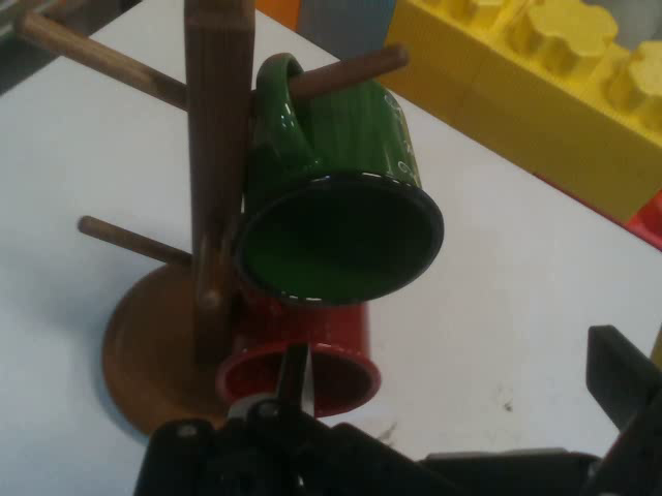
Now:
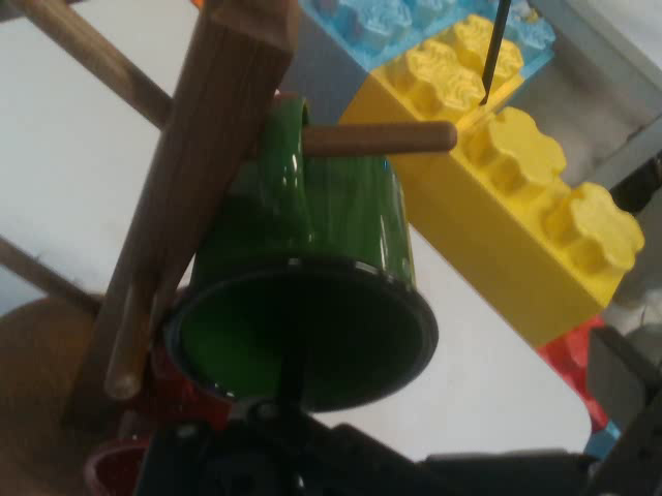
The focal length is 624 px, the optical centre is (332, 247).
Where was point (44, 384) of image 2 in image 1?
[175, 335]
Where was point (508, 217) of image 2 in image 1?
[568, 98]
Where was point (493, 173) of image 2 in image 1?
[544, 58]
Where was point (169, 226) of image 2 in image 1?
[216, 182]
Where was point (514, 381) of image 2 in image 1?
[588, 252]
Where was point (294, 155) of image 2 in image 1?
[286, 103]
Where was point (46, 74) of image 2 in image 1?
[109, 87]
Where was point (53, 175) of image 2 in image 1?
[138, 170]
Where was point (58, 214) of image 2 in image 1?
[150, 201]
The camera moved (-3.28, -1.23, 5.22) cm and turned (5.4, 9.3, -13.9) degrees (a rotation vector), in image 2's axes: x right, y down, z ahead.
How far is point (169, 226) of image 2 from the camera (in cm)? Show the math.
Match in image 1: (216, 182)
Lens distortion: small
Without the rotation = (216, 182) rotated by (-5.4, -9.3, 13.9) degrees = (122, 200)
Parallax in x = 122 − 169 = -47 px
Pixels from centre = 122 − 332 = -210 px
Depth = (focal length × move right − pixels from centre × move ahead) / parallax = (624 × (-3.28) − (-210) × 5.22) / (-47) = (-2046.72 − (-1096.2)) / (-47) = -950.52 / (-47) = 20.2 cm
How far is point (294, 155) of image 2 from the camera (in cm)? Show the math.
Match in image 1: (286, 103)
Lens distortion: small
Without the rotation = (286, 103) rotated by (-5.4, -9.3, 13.9) degrees = (214, 142)
Parallax in x = 214 − 294 = -80 px
Pixels from centre = 214 − 332 = -118 px
Depth = (focal length × move right − pixels from centre × move ahead) / parallax = (624 × (-3.28) − (-118) × 5.22) / (-80) = (-2046.72 − (-615.96)) / (-80) = -1430.76 / (-80) = 17.9 cm
